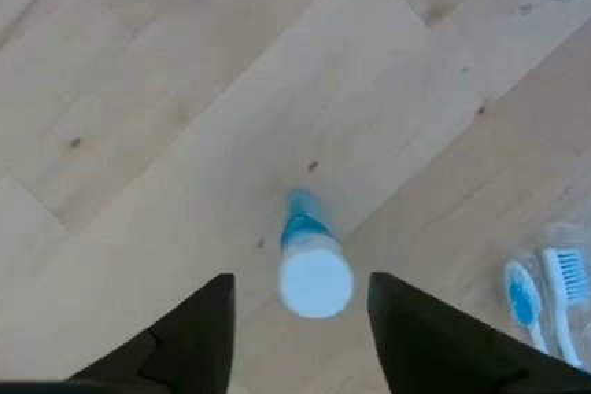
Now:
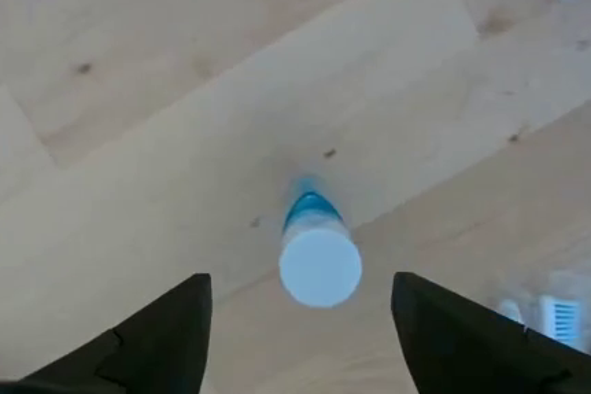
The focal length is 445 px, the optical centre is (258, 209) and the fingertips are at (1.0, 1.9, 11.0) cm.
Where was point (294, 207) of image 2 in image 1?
[285, 230]
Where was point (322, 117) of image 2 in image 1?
[299, 133]
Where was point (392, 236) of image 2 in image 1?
[389, 227]
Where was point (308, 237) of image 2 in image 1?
[300, 259]
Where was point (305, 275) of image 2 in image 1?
[304, 293]
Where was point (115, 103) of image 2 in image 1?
[110, 167]
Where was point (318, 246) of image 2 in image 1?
[310, 265]
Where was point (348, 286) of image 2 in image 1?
[343, 297]
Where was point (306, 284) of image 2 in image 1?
[307, 302]
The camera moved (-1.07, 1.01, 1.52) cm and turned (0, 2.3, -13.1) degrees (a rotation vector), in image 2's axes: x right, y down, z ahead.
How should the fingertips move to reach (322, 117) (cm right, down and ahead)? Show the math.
In image 1: (299, 133)
Lens distortion: small
Without the rotation = (299, 133) rotated by (0, -2.3, 13.1) degrees = (297, 142)
Shift in x = 297 - 322 = -25 px
Pixels from centre = 297 - 258 = 39 px
Depth = (focal length · move right - pixels from centre · move ahead) / shift = (445 · (-1.07) - 39 · 1.52) / (-25) = (-476.15 - 59.28) / (-25) = -535.43 / (-25) = 21.4 cm
Right of the camera = (x - centre x) · depth / focal length = (322 - 258) · 21.4 / 445 = 3.1 cm
Down from the camera = (y - centre y) · depth / focal length = (117 - 209) · 21.4 / 445 = -4.4 cm
Offset = (right, down, depth) - fingertips = (3.1, -4.4, 21.4) - (1.0, 1.9, 11.0) = (2.1, -6.3, 10.4) cm
If I closed now, would that point be between the fingertips? no
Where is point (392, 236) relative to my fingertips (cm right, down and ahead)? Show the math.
In image 1: (389, 227)
Lens distortion: small
Without the rotation = (389, 227) rotated by (0, -2.3, 13.1) degrees = (363, 254)
Shift in x = 363 - 392 = -29 px
Pixels from centre = 363 - 258 = 105 px
Depth = (focal length · move right - pixels from centre · move ahead) / shift = (445 · (-1.07) - 105 · 1.52) / (-29) = (-476.15 - 159.6) / (-29) = -635.75 / (-29) = 21.9 cm
Right of the camera = (x - centre x) · depth / focal length = (392 - 258) · 21.9 / 445 = 6.6 cm
Down from the camera = (y - centre y) · depth / focal length = (236 - 209) · 21.9 / 445 = 1.3 cm
Offset = (right, down, depth) - fingertips = (6.6, 1.3, 21.9) - (1.0, 1.9, 11.0) = (5.6, -0.6, 10.9) cm
If I closed now, would that point be between the fingertips? no
